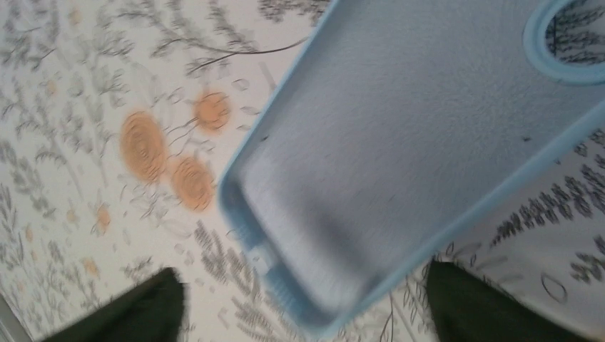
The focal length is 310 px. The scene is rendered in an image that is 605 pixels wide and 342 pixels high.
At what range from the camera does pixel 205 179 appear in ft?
0.49

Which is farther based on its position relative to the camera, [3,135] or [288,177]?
[3,135]

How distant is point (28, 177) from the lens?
0.779 feet

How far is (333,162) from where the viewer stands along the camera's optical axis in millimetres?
118

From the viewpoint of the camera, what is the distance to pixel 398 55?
10.1cm

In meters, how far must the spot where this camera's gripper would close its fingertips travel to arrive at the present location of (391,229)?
0.04

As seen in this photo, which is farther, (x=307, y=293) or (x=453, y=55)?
(x=307, y=293)

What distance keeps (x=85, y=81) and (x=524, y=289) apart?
23.8cm

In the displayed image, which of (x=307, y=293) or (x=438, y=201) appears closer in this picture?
(x=438, y=201)

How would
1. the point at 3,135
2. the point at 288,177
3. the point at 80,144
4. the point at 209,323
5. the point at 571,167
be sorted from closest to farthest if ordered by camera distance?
the point at 571,167
the point at 288,177
the point at 209,323
the point at 80,144
the point at 3,135

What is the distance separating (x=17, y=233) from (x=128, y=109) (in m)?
0.20

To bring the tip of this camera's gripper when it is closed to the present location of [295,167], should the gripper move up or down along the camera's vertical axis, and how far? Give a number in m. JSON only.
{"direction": "up", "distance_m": 0.036}

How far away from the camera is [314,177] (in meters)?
0.12

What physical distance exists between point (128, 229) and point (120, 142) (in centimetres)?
5.3

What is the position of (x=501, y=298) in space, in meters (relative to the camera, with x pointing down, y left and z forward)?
(0.028, -0.044, 0.067)

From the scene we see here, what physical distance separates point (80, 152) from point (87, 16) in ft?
0.27

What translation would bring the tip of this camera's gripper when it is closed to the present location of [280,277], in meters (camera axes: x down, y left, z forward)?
(0.013, 0.013, 0.044)

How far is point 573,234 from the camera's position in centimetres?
8.7

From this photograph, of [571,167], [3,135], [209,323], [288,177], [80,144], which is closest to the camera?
[571,167]

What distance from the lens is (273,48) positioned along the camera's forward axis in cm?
12.2

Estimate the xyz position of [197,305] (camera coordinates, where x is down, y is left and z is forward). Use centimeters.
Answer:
(7.3, 5.9, 16.9)

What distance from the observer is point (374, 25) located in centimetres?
10.3

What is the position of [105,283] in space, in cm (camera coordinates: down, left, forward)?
(7.6, 13.8, 21.1)

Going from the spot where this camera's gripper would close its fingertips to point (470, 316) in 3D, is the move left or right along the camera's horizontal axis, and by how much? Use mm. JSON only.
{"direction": "right", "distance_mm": 38}

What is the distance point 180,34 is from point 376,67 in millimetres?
95

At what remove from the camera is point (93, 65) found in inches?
6.96
